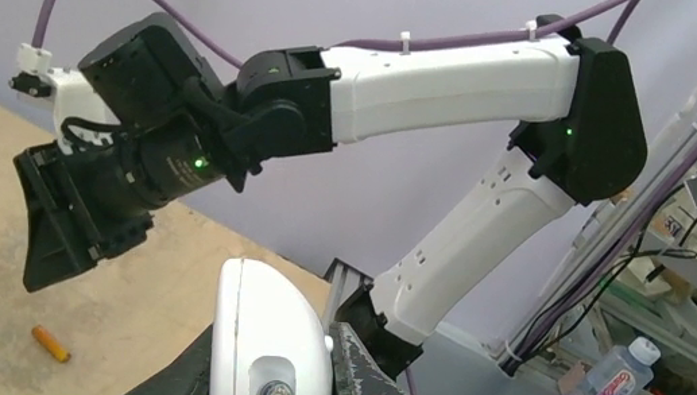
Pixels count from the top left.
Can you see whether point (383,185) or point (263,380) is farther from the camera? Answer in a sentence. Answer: The farther one is point (383,185).
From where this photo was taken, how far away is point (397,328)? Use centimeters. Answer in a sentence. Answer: It's roughly 52.9cm from the lens.
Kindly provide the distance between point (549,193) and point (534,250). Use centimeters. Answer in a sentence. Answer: I'd say 40.4cm.
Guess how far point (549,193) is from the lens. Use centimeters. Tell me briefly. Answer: About 46.9cm from the camera.
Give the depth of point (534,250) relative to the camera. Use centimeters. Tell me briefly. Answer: Roughly 85.0cm.
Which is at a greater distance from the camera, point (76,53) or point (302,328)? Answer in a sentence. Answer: Point (76,53), it's more distant.
